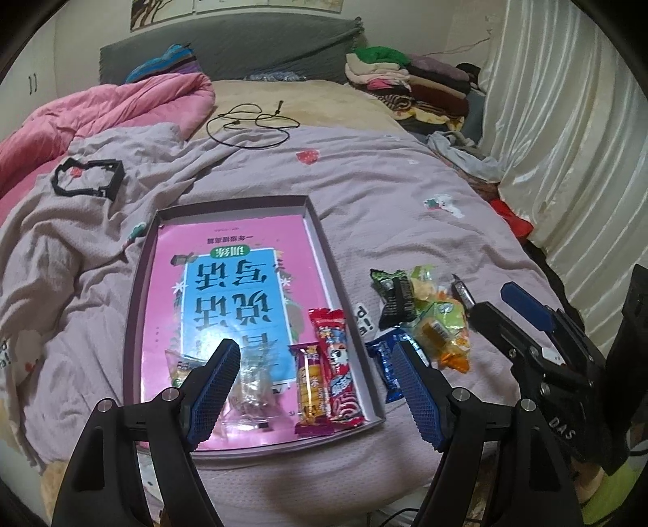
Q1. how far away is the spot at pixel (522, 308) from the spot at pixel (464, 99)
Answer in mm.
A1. 1941

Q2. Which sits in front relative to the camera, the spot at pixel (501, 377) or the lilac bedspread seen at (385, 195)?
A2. spot at pixel (501, 377)

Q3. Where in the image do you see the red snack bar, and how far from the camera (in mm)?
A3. (336, 365), 202 millimetres

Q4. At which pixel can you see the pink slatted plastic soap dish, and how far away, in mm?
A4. can't see any pink slatted plastic soap dish

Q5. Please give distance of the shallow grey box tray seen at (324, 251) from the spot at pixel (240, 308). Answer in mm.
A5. 119

